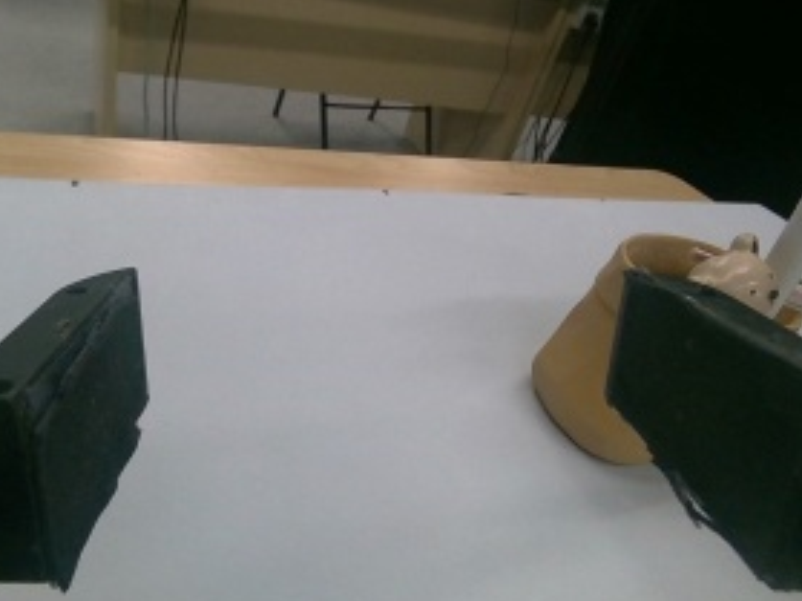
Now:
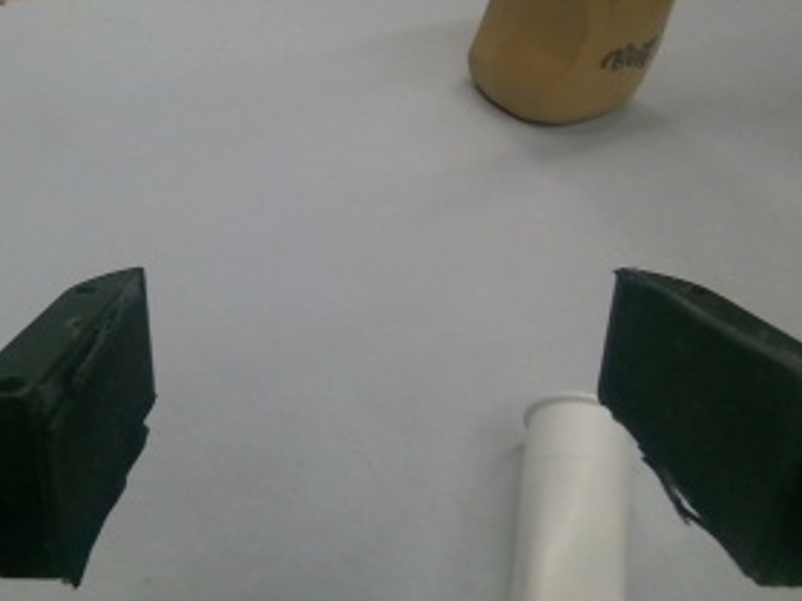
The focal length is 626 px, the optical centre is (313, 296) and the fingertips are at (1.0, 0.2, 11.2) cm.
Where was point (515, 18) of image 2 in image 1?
[594, 352]
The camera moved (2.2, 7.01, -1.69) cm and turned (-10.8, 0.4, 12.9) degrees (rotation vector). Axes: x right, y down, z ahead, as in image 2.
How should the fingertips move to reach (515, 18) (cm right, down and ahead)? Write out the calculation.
Match in image 1: (594, 352)
Lens distortion: small
Corrected for the turn = (594, 352) rotated by (10.8, -0.4, -12.9) degrees = (584, 170)
Shift in y = 170 - 18 = 152 px
Pixels from centre = 170 - 296 = -126 px
Depth = (focal length · move down - pixels from centre · move ahead) / shift = (626 · 7.01 - (-126) · (-1.69)) / 152 = (4388.26 - 212.94) / 152 = 4175.32 / 152 = 27.5 cm
Right of the camera ≈ 9.0 cm
Down from the camera ≈ -12.3 cm
Offset = (right, down, depth) - fingertips = (9.0, -12.3, 27.5) - (1.0, 0.2, 11.2) = (8.0, -12.5, 16.3) cm
Would closing now pinch that exact spot? no
